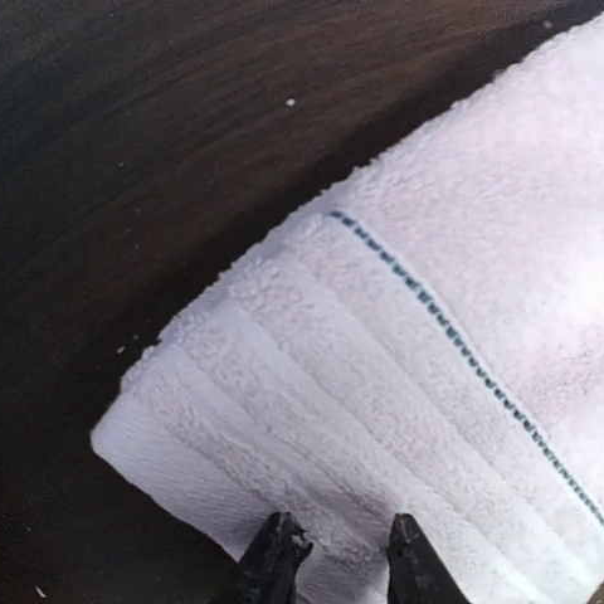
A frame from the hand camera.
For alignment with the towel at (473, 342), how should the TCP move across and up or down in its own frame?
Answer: right 3.3 cm, up 3.9 cm
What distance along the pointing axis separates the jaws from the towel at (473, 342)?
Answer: 2.6 cm
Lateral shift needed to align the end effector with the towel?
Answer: right 3.3 cm
